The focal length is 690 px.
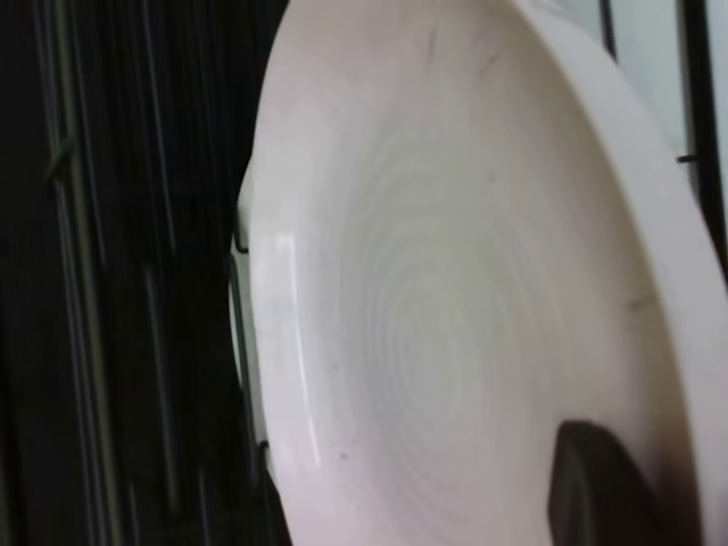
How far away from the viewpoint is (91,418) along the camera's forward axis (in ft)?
1.032

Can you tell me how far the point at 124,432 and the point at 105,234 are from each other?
92 millimetres

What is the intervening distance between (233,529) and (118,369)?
100mm

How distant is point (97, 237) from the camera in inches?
12.54

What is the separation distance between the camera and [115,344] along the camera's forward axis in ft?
1.054

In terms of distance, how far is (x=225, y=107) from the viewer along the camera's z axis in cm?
35.4

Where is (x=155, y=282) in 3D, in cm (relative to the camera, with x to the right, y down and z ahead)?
(-9.4, -0.5, 33.2)

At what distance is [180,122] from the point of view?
0.342m

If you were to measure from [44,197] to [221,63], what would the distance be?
4.39 inches

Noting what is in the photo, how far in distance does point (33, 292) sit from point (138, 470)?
94 mm

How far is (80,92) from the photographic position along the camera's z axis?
0.317 meters

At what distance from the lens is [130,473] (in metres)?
0.323

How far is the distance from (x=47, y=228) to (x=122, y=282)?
0.040 m

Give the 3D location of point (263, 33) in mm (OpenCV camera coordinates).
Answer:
(-46, -136, 365)

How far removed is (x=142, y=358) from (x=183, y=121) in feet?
0.387

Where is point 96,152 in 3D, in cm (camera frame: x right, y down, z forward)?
(-11.7, -6.4, 32.0)

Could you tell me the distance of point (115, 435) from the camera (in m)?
0.320

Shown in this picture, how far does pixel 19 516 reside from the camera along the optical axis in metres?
0.300
